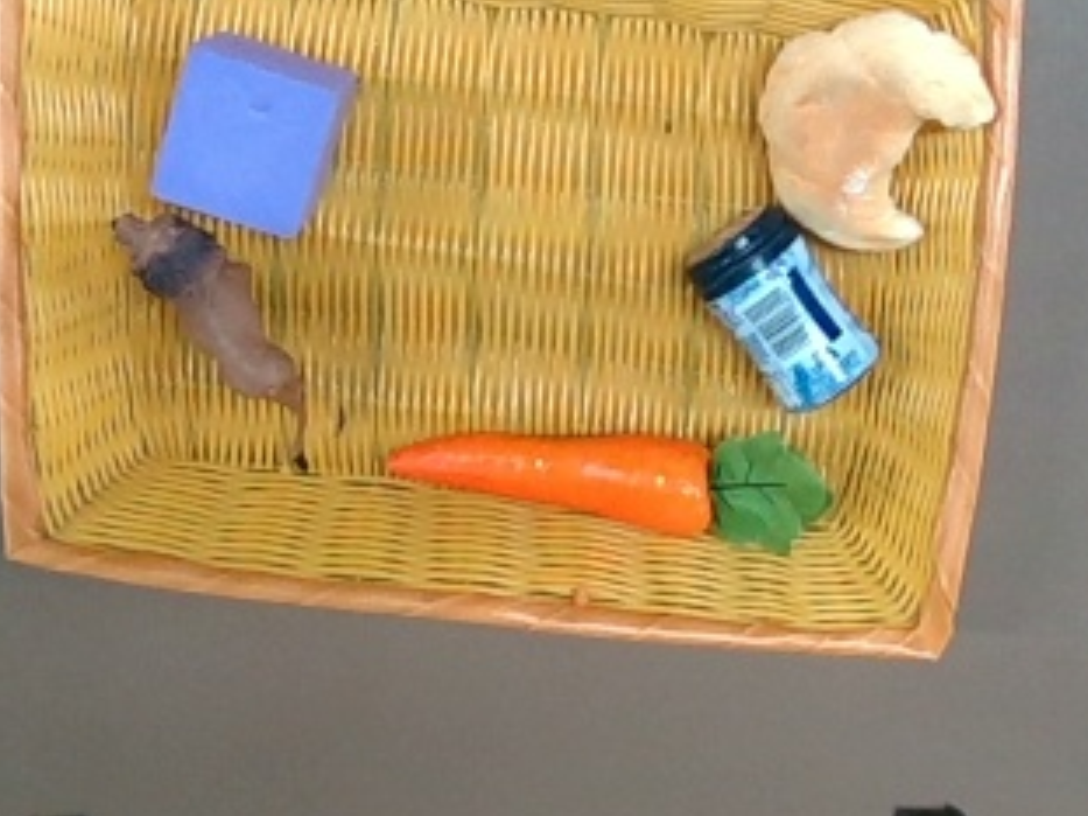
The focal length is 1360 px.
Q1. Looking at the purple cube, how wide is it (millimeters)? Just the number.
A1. 64

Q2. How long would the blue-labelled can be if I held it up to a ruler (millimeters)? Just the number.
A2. 80

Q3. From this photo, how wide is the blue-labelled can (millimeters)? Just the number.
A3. 43

